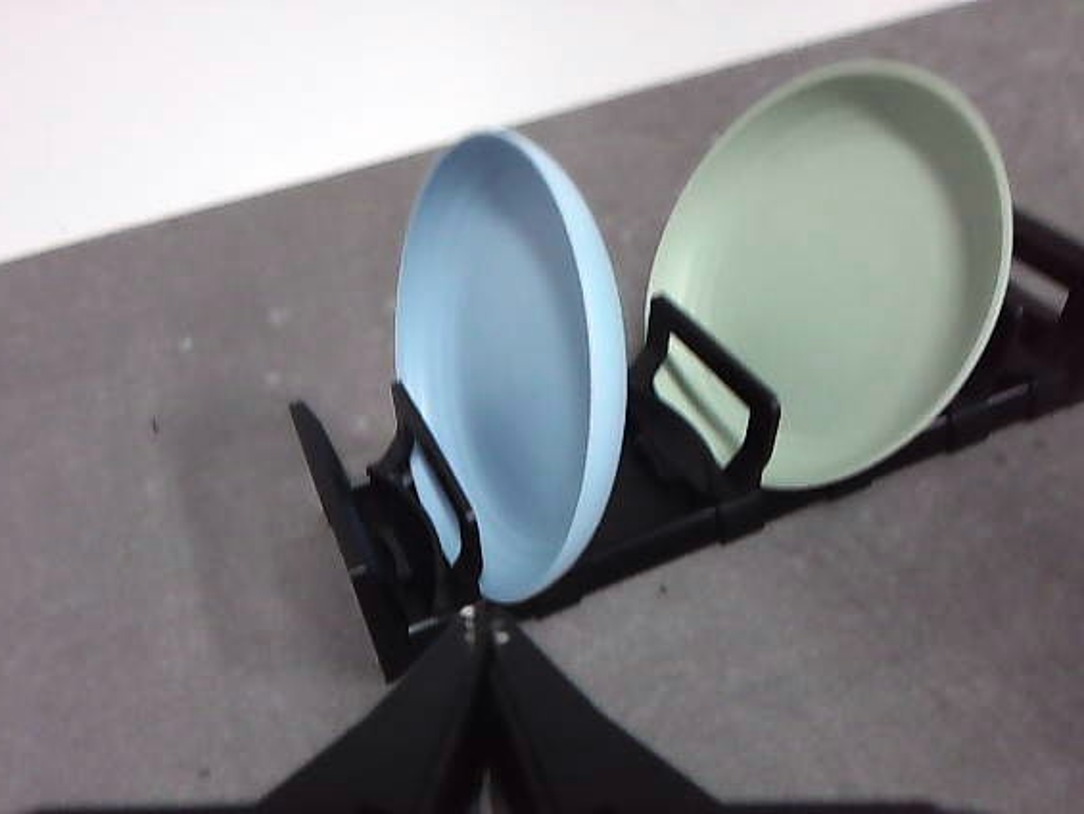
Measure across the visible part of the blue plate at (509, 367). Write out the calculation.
True span ≈ 19.1 cm
Opposite edges: (510, 131), (510, 603)
Span in the image = 603 − 131 = 472 px
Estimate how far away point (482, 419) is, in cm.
42.8
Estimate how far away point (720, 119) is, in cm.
76.6
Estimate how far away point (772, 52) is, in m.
0.860
